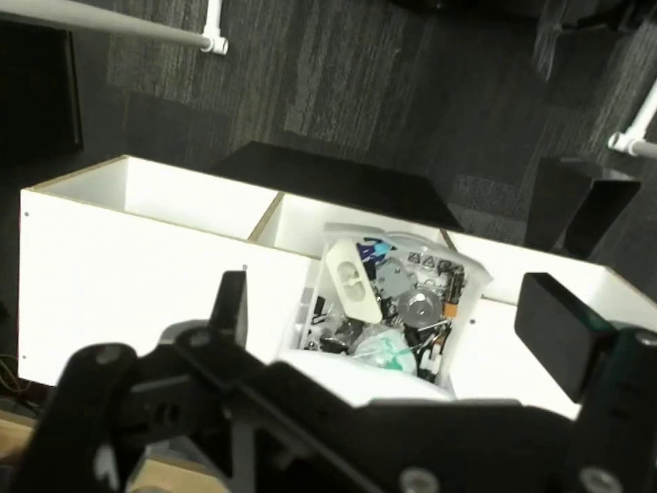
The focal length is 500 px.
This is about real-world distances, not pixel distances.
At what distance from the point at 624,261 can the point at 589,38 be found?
60.3 cm

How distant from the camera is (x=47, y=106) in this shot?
1242mm

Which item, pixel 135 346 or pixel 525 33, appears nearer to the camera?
pixel 135 346

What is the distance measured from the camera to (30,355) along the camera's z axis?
707 mm

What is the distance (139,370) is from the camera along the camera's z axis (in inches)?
4.12

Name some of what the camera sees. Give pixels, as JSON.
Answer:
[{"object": "clear round disc", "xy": [419, 307]}]

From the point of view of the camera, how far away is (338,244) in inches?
19.39

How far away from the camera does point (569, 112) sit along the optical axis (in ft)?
4.314

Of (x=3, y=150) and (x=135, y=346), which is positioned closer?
(x=135, y=346)

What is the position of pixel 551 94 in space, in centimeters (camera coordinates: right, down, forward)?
(55.5, -38.0, 130.1)

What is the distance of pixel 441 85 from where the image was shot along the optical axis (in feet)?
4.279

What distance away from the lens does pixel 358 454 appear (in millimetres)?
73

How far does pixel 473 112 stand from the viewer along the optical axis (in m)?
1.322

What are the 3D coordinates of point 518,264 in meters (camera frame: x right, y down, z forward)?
(0.341, 0.033, 0.933)

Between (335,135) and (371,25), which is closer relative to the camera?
(371,25)

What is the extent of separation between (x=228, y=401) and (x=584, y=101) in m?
1.431

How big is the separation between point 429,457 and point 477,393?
2.175 ft

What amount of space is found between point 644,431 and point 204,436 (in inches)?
3.31
